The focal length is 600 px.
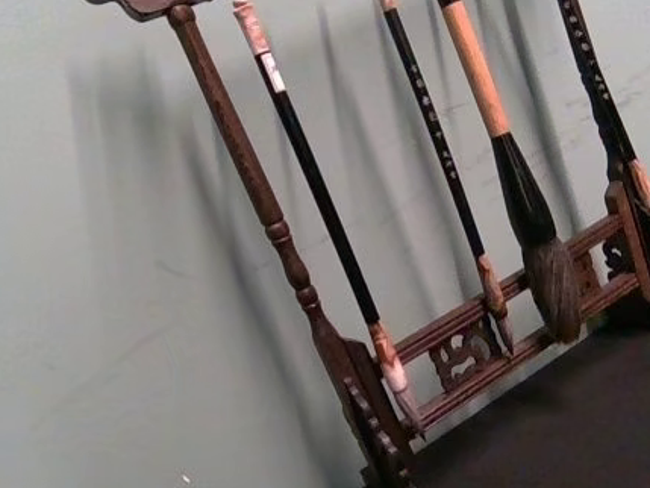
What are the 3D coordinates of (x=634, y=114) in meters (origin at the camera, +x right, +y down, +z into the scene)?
(0.230, -0.096, 0.430)

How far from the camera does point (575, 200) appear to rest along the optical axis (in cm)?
43.0

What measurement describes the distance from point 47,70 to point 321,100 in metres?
0.156

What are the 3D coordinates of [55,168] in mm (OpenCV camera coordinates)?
(-153, -43, 347)

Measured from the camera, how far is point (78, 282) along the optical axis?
14.25 inches

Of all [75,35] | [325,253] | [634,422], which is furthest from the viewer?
[325,253]

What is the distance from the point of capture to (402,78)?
15.09 inches

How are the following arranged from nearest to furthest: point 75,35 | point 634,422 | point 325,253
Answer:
point 634,422 → point 75,35 → point 325,253

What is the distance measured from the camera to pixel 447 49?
0.383 m

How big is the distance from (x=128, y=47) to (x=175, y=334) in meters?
0.174

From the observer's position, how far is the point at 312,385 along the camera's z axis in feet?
1.350

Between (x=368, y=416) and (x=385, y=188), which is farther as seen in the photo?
(x=385, y=188)

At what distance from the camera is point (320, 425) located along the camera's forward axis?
0.413m

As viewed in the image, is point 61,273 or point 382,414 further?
point 61,273

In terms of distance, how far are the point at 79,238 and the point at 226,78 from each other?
12.8cm

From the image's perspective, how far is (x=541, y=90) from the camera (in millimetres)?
406

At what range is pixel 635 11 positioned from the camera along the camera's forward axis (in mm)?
414

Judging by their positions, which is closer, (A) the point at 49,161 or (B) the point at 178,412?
(A) the point at 49,161

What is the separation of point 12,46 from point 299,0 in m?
0.160

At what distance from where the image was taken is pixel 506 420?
308mm

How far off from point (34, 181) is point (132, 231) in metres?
0.060

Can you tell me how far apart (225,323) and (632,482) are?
0.248 m

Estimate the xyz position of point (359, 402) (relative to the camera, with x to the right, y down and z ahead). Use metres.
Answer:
(0.017, 0.075, 0.282)
